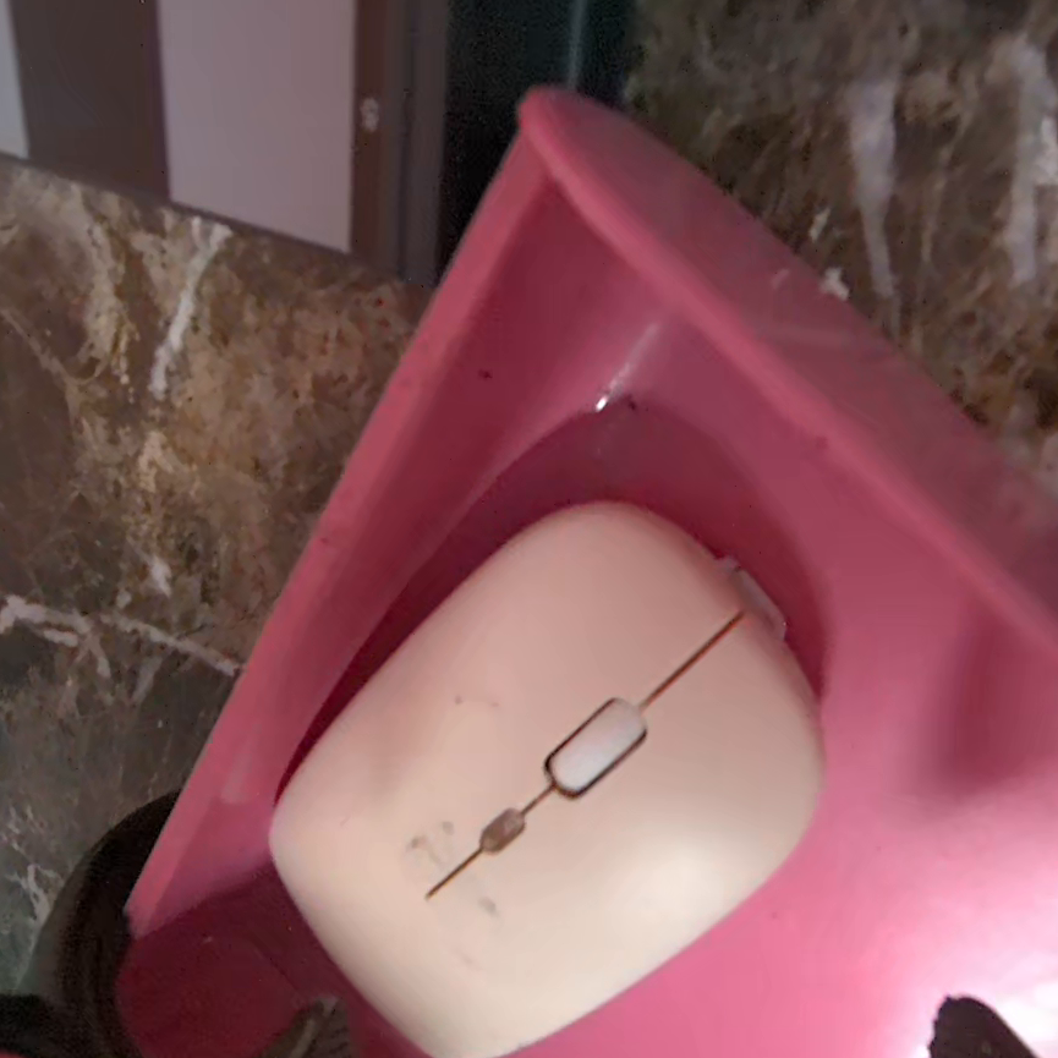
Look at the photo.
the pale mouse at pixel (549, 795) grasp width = 0.055 m.
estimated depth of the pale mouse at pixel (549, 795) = 0.110 m.
